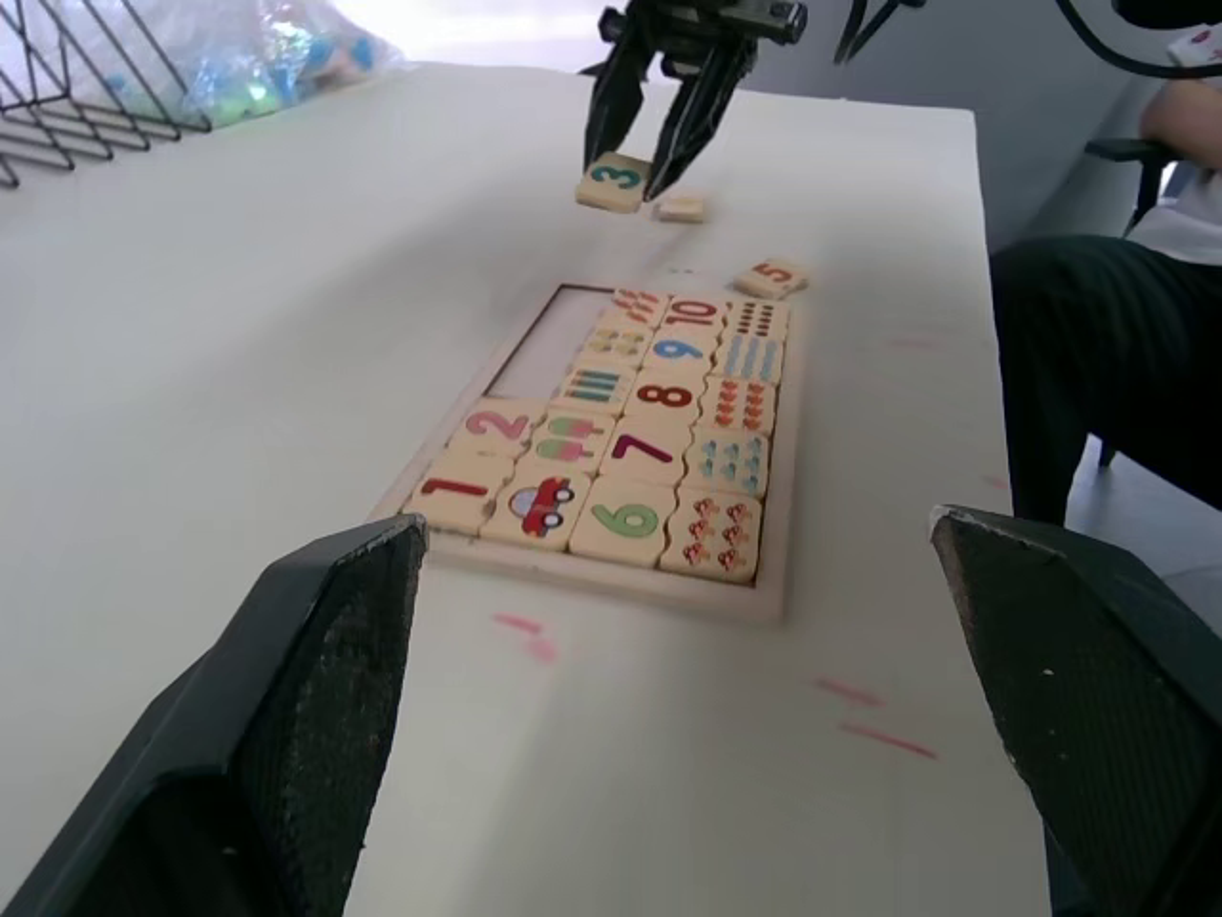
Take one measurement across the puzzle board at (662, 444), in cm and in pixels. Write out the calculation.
Actual span ≈ 12.8 cm
Edge pixels: (451, 412), (793, 465)
Span in pixels = sqrt((793 - 451)^2 + (465 - 412)^2) = 346 px
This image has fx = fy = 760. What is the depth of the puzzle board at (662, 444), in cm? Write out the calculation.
Depth = focal length * actual span / span in pixels = 760 * 12.8 / 346 = 28.1 cm
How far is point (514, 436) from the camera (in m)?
0.273
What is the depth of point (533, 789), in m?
0.172
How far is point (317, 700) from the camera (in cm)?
6.7
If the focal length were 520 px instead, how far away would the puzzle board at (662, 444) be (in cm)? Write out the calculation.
Depth = focal length * actual span / span in pixels = 520 * 12.8 / 346 = 19.2 cm
